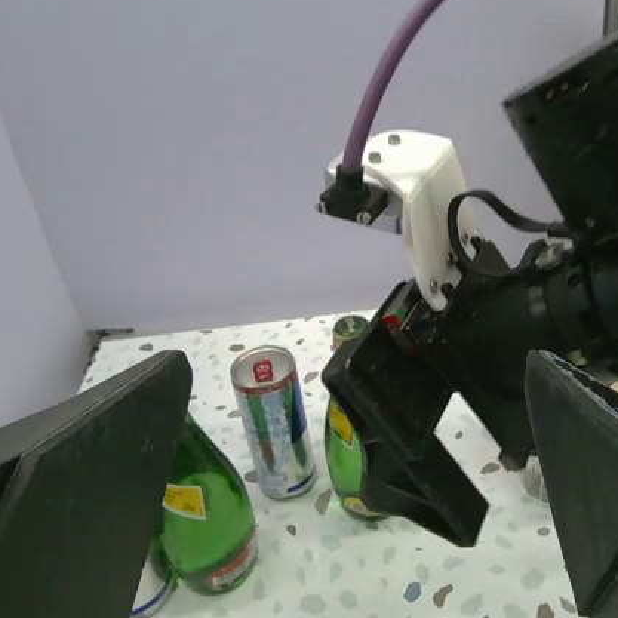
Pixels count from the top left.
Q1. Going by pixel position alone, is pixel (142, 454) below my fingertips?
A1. Yes.

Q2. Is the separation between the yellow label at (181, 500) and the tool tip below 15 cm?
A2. no

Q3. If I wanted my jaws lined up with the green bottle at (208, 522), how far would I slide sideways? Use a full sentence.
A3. To be in line with the green bottle at (208, 522), the fingertips should slide 11.5 cm to the left.

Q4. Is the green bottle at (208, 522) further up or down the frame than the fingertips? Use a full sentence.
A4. The green bottle at (208, 522) is further down in the frame.

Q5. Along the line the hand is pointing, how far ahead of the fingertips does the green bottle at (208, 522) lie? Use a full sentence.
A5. The forward distance from the fingertips along the gripper's axis to the green bottle at (208, 522) is 5.3 cm.

